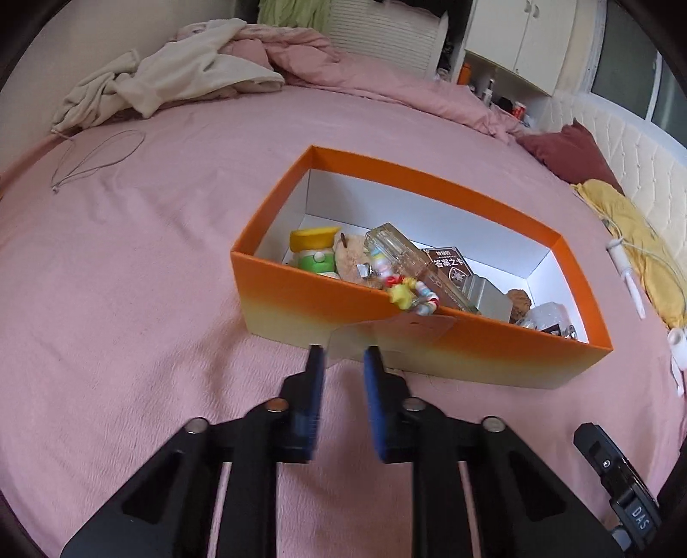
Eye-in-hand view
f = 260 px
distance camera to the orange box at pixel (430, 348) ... 12 centimetres
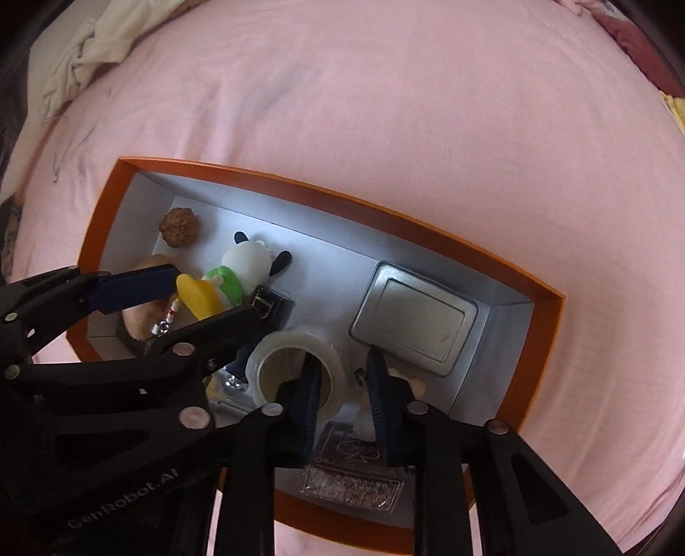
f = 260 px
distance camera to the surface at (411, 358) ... 12 centimetres
